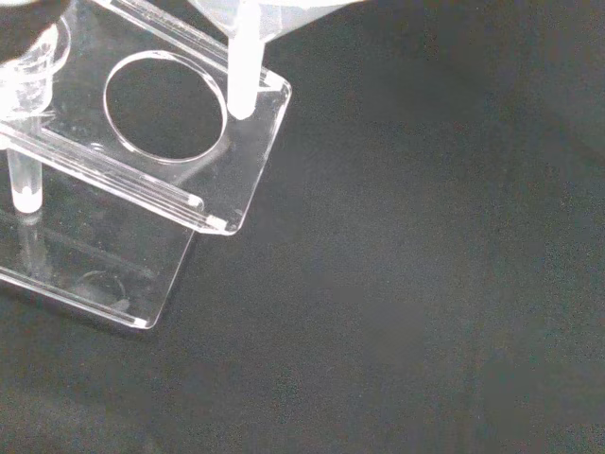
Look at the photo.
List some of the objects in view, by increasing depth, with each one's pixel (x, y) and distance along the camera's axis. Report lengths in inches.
- clear plastic funnel: [26, 80]; 8.1 in
- clear acrylic rack: [98, 221]; 14.6 in

